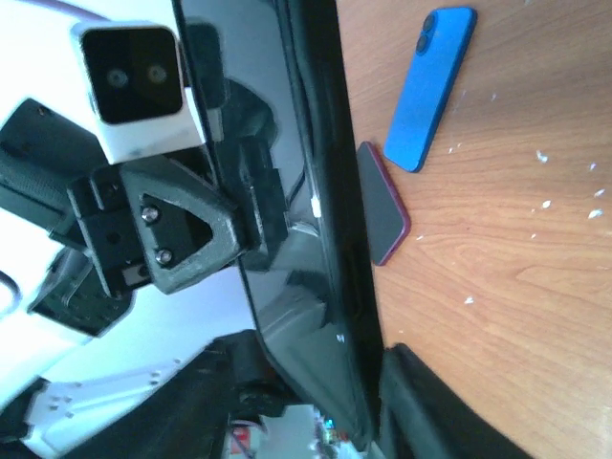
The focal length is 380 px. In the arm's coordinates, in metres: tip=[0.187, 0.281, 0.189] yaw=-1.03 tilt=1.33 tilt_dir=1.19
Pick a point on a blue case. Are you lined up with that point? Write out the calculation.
Blue case: at (434, 67)
Going straight down, the gripper lands at: (332, 355)
Offset right in the picture ≈ -0.106 m, after correcting for the viewing angle (in raw pixels, the point is right of the landing spot)
Offset up in the picture ≈ 0.261 m
Picture right, in the arm's axes = (cos(yaw), sin(yaw)) = (cos(-1.03), sin(-1.03)) = (0.515, -0.857)
Picture up, in the arm's axes = (-sin(yaw), cos(yaw)) = (0.857, 0.515)
Move = offset right × picture right + offset up × picture up = -0.106 × (0.515, -0.857) + 0.261 × (0.857, 0.515) = (0.169, 0.225) m
New position = tip + move = (0.187, 0.281) + (0.169, 0.225) = (0.356, 0.506) m
Length of the move = √(0.169² + 0.225²) = 0.281 m
Lined up (within 0.02 m)? 0.281 ≥ 0.02, so no
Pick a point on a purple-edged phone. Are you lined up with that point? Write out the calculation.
Purple-edged phone: at (387, 220)
Going straight down, the gripper lands at: (332, 355)
Offset right in the picture ≈ -0.211 m, after correcting for the viewing angle (in raw pixels, the point is right of the landing spot)
Offset up in the picture ≈ 0.151 m
Picture right, in the arm's axes = (cos(yaw), sin(yaw)) = (cos(-1.03), sin(-1.03)) = (0.515, -0.857)
Picture up, in the arm's axes = (-sin(yaw), cos(yaw)) = (0.857, 0.515)
Move = offset right × picture right + offset up × picture up = -0.211 × (0.515, -0.857) + 0.151 × (0.857, 0.515) = (0.021, 0.259) m
New position = tip + move = (0.187, 0.281) + (0.021, 0.259) = (0.208, 0.540) m
Length of the move = √(0.021² + 0.259²) = 0.260 m
Lined up (within 0.02 m)? 0.260 ≥ 0.02, so no
